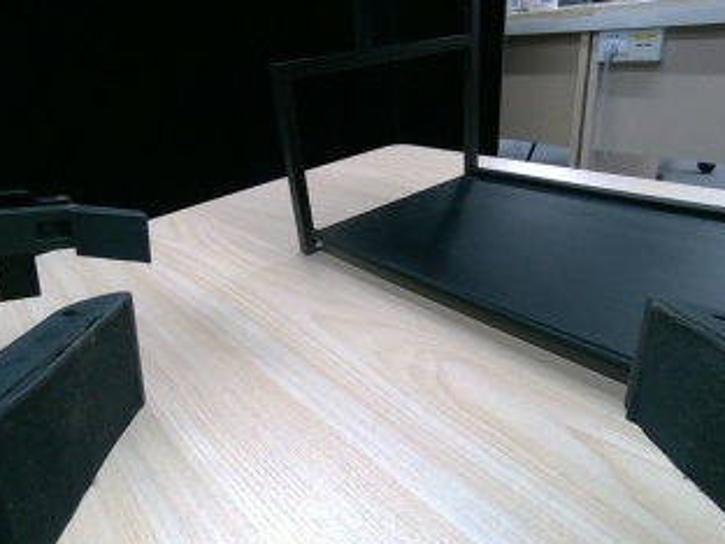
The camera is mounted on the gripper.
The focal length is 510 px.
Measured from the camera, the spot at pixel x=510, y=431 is 8.2 in away.
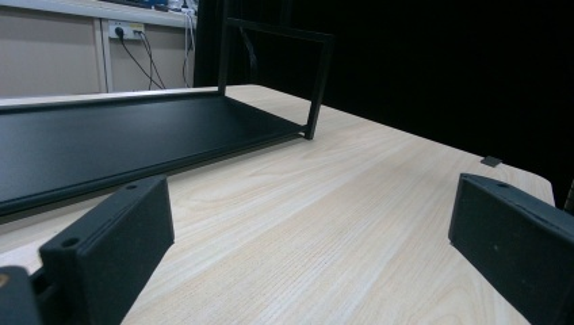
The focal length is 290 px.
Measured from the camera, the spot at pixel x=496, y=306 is 7.6 in away.
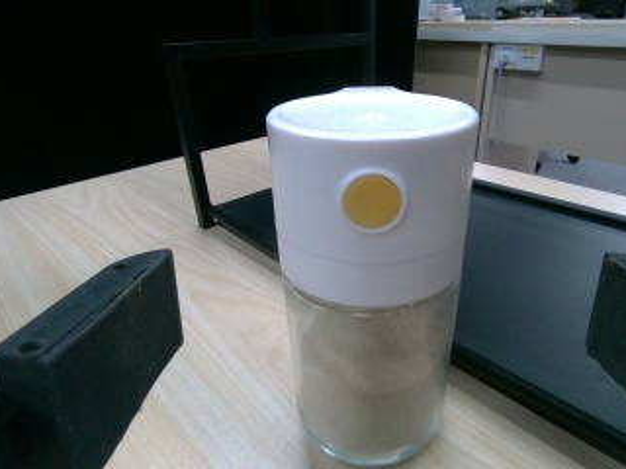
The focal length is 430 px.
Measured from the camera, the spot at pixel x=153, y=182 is 18.0 in away.
